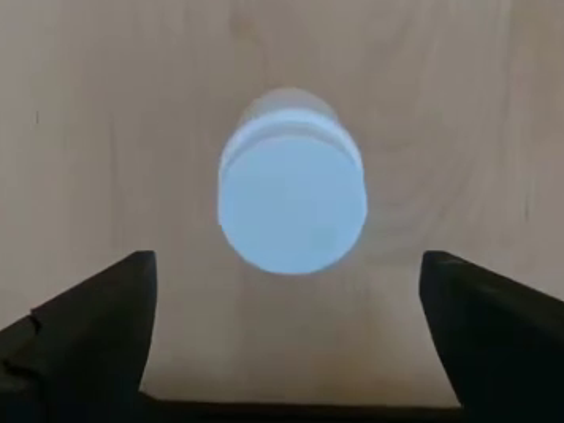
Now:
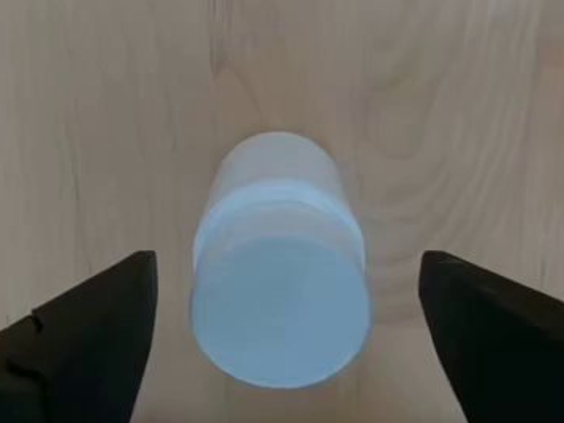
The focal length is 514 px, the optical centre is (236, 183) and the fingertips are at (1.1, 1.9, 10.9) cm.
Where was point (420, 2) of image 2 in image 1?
out of view
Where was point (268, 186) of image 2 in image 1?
[283, 112]
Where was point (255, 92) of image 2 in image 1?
[270, 55]
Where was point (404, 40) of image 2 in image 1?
[397, 10]
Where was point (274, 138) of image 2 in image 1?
[286, 91]
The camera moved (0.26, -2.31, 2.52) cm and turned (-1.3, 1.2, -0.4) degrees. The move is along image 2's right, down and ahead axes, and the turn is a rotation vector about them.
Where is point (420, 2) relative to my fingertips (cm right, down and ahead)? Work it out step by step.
Match in image 1: out of view, so can't triangulate
Depth ≈ 15.3 cm
Right of the camera = (x - centre x) * depth / focal length = (420 - 236) * 15.3 / 514 = 5.5 cm
Down from the camera = (y - centre y) * depth / focal length = (2 - 183) * 15.3 / 514 = -5.4 cm
Offset = (right, down, depth) - fingertips = (5.5, -5.4, 15.3) - (1.1, 1.9, 10.9) = (4.4, -7.3, 4.4) cm
Between the fingers? no
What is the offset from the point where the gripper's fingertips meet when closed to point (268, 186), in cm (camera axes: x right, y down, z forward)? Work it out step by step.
Match in image 1: (283, 112)
Lens distortion: small
With the camera's turn undone = (283, 112) rotated by (1.3, -1.2, 0.4) degrees = (273, 101)
Parallax in y = 101 - 186 = -85 px
Pixels from centre = 101 - 183 = -82 px
Depth = (focal length * move down - pixels from centre * move ahead) / parallax = (514 * (-2.31) - (-82) * 2.52) / (-85) = (-1187.34 - (-206.64)) / (-85) = -980.7 / (-85) = 11.5 cm
Right of the camera = (x - centre x) * depth / focal length = (268 - 236) * 11.5 / 514 = 0.7 cm
Down from the camera = (y - centre y) * depth / focal length = (186 - 183) * 11.5 / 514 = 0.1 cm
Offset = (right, down, depth) - fingertips = (0.7, 0.1, 11.5) - (1.1, 1.9, 10.9) = (-0.4, -1.8, 0.6) cm
Between the fingers? maybe
